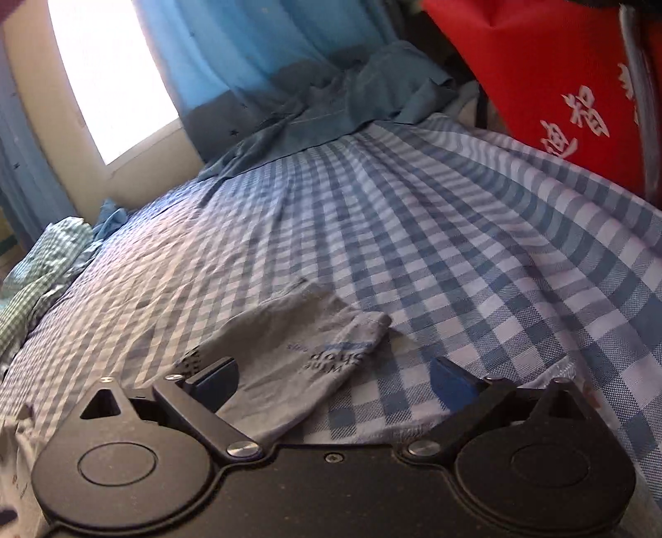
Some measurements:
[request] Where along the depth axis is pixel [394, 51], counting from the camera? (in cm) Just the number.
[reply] 73.6
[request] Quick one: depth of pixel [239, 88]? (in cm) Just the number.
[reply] 101.1
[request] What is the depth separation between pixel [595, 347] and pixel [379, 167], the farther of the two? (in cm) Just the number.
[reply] 29.9
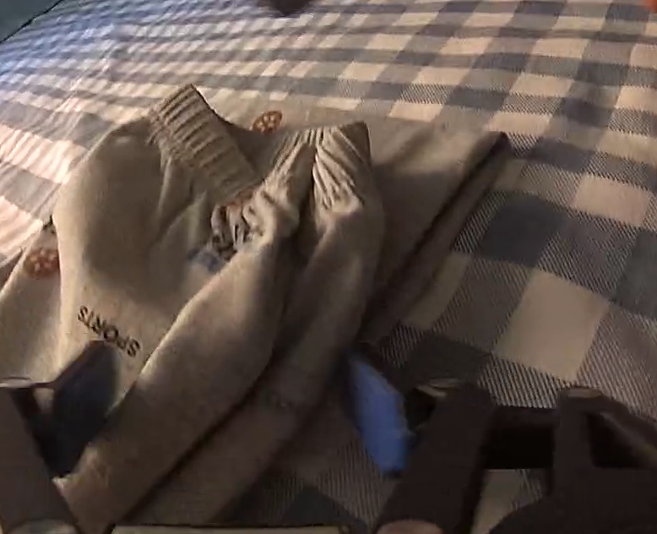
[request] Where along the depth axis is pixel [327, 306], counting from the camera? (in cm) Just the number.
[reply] 17.2
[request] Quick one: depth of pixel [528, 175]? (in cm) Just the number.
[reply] 22.2
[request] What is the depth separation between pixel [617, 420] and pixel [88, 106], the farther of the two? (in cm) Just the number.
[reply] 36.7
